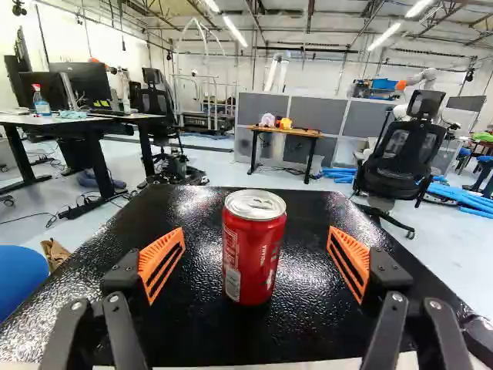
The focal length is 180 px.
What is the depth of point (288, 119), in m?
2.597
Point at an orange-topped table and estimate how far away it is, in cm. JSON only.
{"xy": [284, 129], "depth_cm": 257.7}
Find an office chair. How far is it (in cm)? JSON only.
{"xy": [400, 158], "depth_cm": 143.3}
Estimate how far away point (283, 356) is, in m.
0.154
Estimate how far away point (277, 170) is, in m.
3.124
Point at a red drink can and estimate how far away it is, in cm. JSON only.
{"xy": [253, 247], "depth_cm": 16.0}
